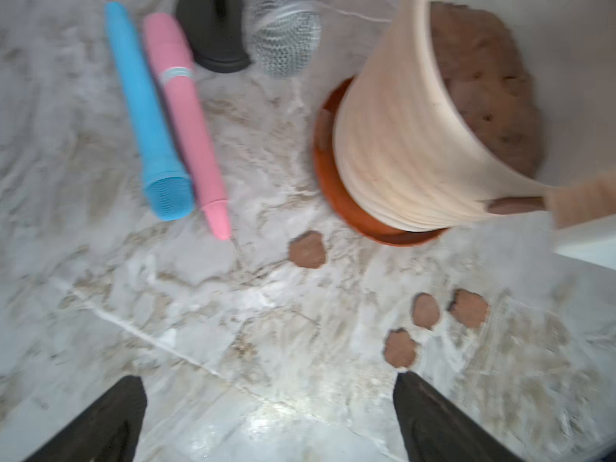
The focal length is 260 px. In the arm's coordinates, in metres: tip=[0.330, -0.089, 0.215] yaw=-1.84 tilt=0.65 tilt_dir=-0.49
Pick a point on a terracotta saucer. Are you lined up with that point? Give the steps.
Terracotta saucer: at (392, 236)
Where the gripper would land if lowered straight down: (241, 318)
Gap right in the image ~ 0.181 m
Gap up in the image ~ 0.089 m
Image right, in the arm's axes = (cos(yaw), sin(yaw)) = (cos(-1.84), sin(-1.84)) = (-0.266, -0.964)
Image up, in the arm's axes = (-sin(yaw), cos(yaw)) = (0.964, -0.266)
Move = gap right * image right + gap up * image up = 0.181 * (-0.266, -0.964) + 0.089 * (0.964, -0.266) = (0.038, -0.198) m
New position = tip + move = (0.330, -0.089) + (0.038, -0.198) = (0.368, -0.287) m
Length of the move = sqrt(0.038**2 + (-0.198)**2) = 0.202 m
Lined up (within 0.02 m)? 0.202 >= 0.02, so no
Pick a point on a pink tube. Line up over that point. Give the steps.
Pink tube: at (166, 44)
Where the gripper would land if lowered straight down: (241, 318)
Gap right in the image ~ -0.085 m
Gap up in the image ~ 0.268 m
Image right, in the arm's axes = (cos(yaw), sin(yaw)) = (cos(-1.84), sin(-1.84)) = (-0.266, -0.964)
Image up, in the arm's axes = (-sin(yaw), cos(yaw)) = (0.964, -0.266)
Move = gap right * image right + gap up * image up = -0.085 * (-0.266, -0.964) + 0.268 * (0.964, -0.266) = (0.281, 0.011) m
New position = tip + move = (0.330, -0.089) + (0.281, 0.011) = (0.611, -0.078) m
Length of the move = sqrt(0.281**2 + 0.011**2) = 0.281 m
Lined up before moving (within 0.02 m)? 0.281 >= 0.02, so no
